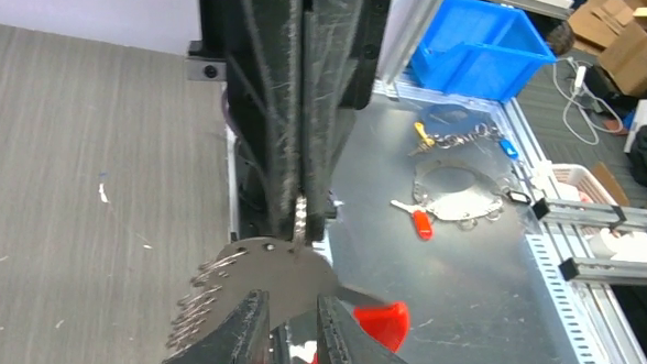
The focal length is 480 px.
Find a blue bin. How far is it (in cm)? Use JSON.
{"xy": [481, 54], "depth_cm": 82.1}
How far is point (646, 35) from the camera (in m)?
2.696
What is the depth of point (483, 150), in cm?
82.4
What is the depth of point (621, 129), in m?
2.747
